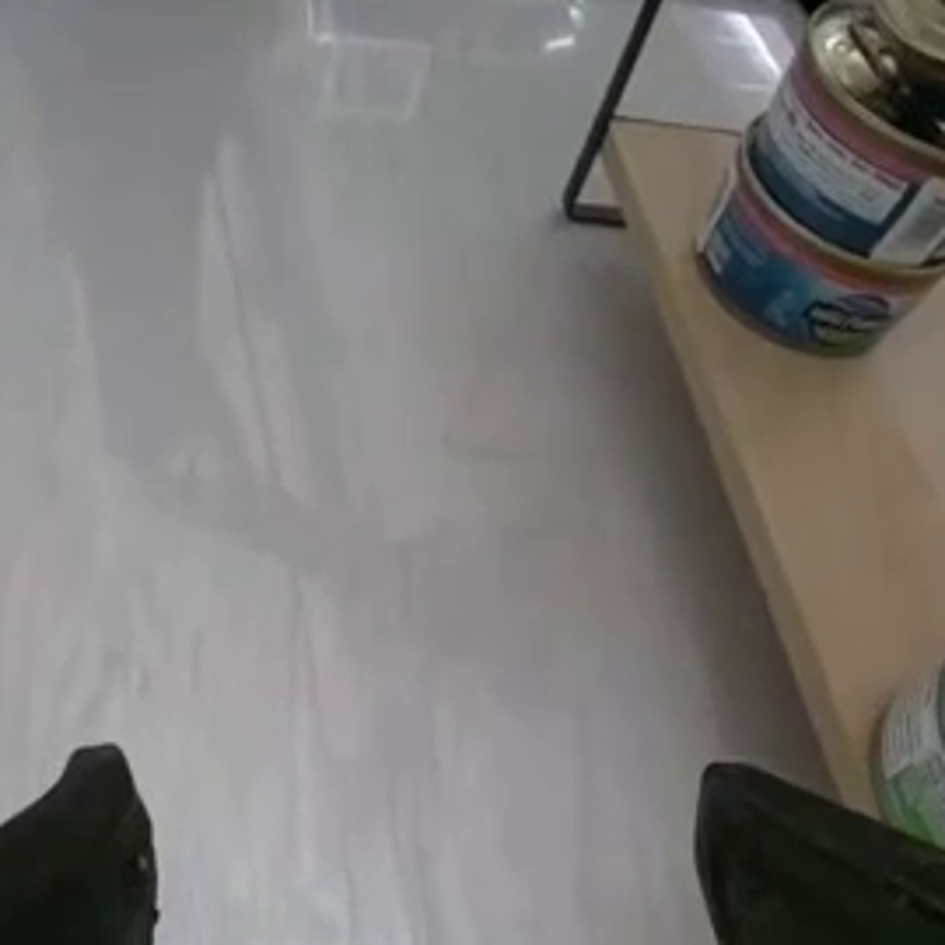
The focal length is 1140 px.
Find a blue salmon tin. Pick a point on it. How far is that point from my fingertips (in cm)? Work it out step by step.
Where the fingertips would meet: pixel (455, 802), depth ≈ 10.9 cm
Blue salmon tin: pixel (820, 299), depth ≈ 38.3 cm
Forward = object depth - fingertip depth = 38.3 - 10.9 = 27.4 cm
Right of the fingertips ≈ 15.0 cm
Down from the fingertips ≈ -12.3 cm
Straight-line distance = sqrt(forward^2 + right^2 + down^2) = sqrt(27.4^2 + 15.0^2 + (-12.3)^2) = 33.6 cm
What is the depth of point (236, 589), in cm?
35.8
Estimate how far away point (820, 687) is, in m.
0.332
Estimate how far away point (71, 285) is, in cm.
41.1
